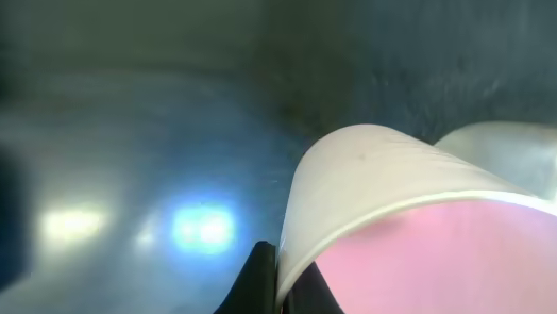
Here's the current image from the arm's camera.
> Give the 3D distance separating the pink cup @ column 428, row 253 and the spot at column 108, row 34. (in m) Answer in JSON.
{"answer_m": 0.176}
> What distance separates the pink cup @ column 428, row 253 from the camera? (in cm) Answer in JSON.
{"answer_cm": 13.0}
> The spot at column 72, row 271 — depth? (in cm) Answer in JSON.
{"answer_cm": 18.9}
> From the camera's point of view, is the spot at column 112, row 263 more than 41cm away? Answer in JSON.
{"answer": false}
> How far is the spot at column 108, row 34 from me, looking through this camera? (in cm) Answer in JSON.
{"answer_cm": 17.0}
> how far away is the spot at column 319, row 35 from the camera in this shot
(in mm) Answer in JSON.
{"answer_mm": 202}
